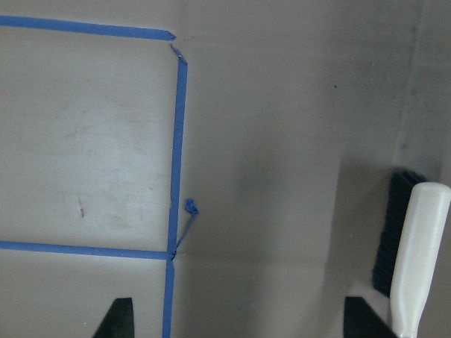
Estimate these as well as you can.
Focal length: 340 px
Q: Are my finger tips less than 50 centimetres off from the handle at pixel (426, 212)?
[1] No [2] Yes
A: [2]
